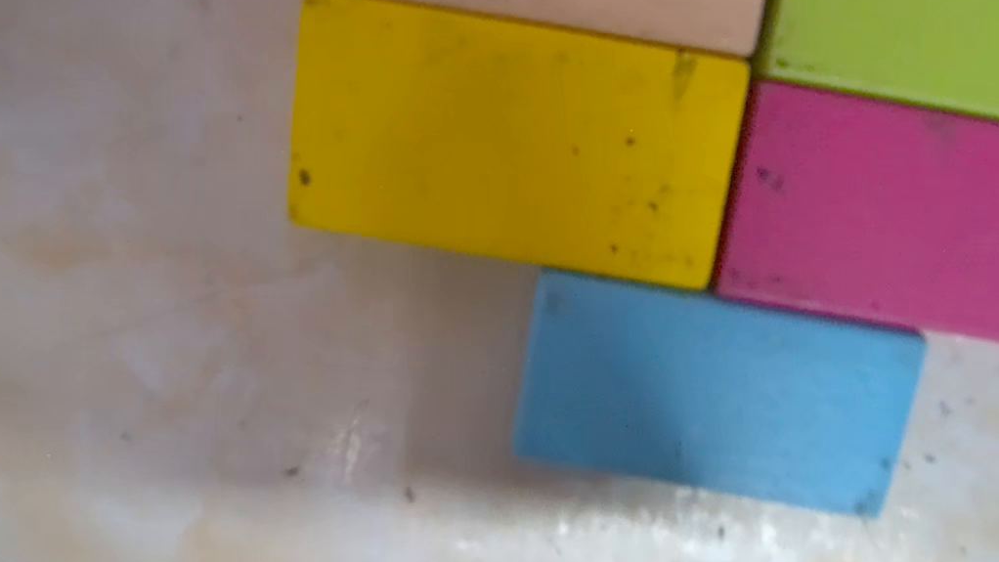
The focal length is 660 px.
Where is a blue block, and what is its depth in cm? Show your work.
Position in the image: (690, 388)
Edge pixels: (526, 362), (905, 425)
Size in the image = √((905 - 526)² + (425 - 362)²) = 384 px
Physical size ≈ 5.7 cm
Depth = focal length · physical size / size in the image = 660 · 5.7 / 384 = 9.8 cm
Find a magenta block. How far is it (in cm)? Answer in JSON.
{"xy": [912, 217], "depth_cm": 9.2}
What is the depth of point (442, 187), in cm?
9.2
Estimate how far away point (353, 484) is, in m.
0.116
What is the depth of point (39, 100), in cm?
10.3
